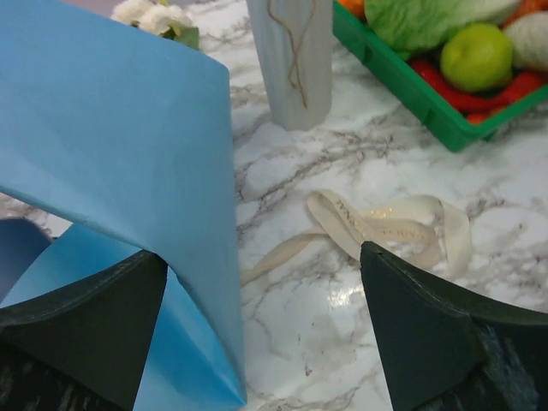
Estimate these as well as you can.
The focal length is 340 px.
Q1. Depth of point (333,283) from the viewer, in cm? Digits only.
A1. 35.2

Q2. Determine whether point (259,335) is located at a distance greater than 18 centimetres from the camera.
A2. Yes

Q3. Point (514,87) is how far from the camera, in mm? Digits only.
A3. 377

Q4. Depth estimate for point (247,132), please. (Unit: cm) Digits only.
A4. 44.7

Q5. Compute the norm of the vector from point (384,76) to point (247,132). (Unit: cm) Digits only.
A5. 19.2

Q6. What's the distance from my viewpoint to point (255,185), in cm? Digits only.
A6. 41.2

